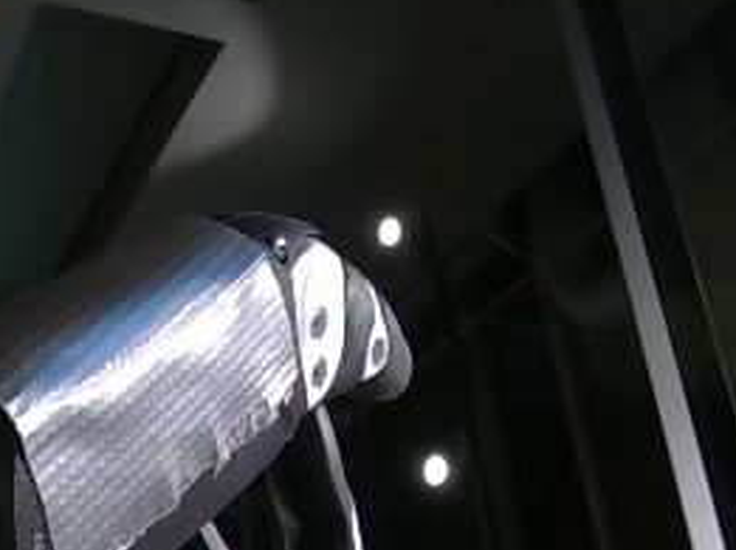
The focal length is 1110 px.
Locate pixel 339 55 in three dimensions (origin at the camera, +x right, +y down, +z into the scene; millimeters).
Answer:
(-111, -743, 3981)

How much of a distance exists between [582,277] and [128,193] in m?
1.823

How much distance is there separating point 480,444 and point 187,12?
6.803ft

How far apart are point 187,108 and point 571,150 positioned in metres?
1.465

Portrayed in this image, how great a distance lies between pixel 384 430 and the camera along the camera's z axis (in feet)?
17.088

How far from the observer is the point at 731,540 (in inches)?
25.13

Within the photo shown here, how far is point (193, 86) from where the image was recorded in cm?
407.5

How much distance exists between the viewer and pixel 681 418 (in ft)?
2.232

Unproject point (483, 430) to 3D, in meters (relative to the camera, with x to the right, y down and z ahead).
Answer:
(0.461, 0.637, 4.631)

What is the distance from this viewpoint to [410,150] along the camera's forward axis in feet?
14.652

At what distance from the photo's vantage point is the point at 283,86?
4.070 metres

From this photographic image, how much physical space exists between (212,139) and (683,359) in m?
3.694

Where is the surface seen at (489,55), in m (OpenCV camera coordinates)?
(0.397, -0.741, 4.065)

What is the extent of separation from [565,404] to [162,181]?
1771 millimetres

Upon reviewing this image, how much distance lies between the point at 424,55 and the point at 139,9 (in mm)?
993

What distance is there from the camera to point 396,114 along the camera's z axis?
4.278m

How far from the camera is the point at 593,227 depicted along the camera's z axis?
431.2 cm

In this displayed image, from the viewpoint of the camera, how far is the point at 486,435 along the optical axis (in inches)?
181.35
